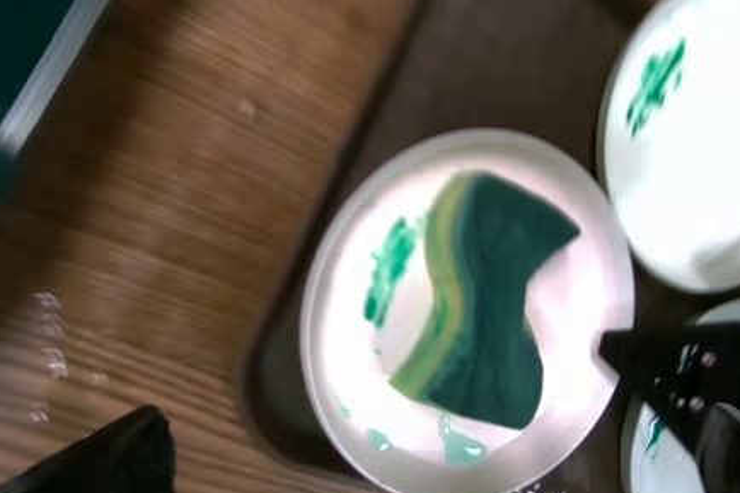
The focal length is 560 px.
Tell me the up/down offset of the small black tray located at (529, 14) relative to the end effector's line of sight in the wrist image.
5.1 cm up
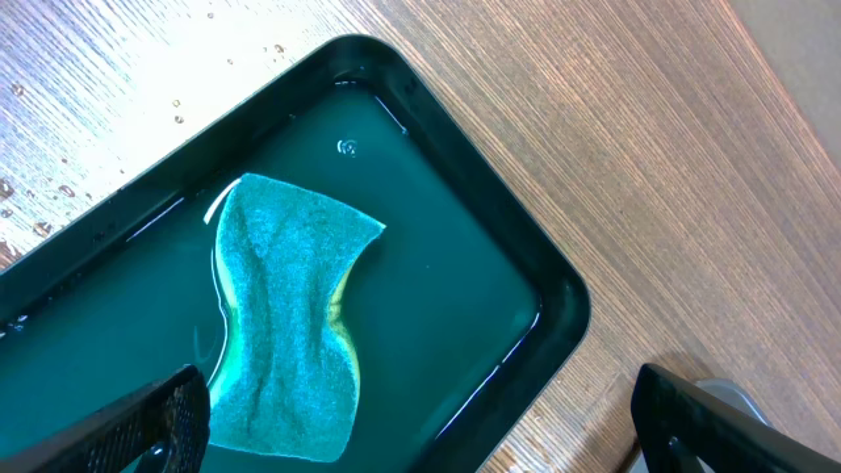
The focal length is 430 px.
Tell me the up/down offset of the small black tray located at (355, 61) relative to the end effector's line of sight in the wrist image.
5.8 cm up
